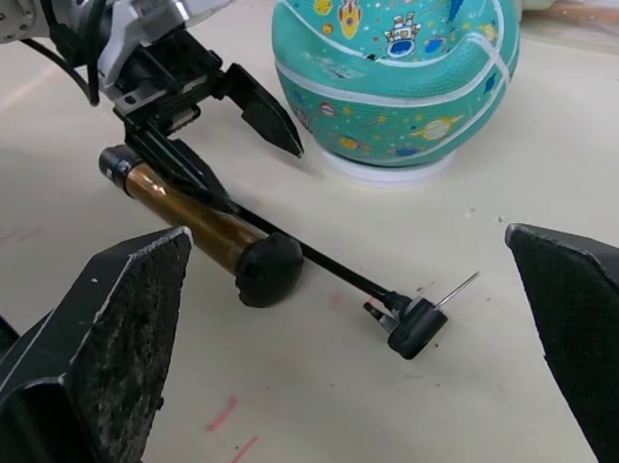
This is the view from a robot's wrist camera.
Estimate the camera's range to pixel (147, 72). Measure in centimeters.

approx. 25.4 cm

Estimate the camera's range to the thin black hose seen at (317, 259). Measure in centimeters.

approx. 27.9 cm

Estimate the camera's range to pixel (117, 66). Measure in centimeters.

approx. 25.3 cm

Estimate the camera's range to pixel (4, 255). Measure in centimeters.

approx. 30.0 cm

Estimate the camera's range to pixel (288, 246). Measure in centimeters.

approx. 25.5 cm

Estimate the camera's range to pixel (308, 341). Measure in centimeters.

approx. 24.4 cm

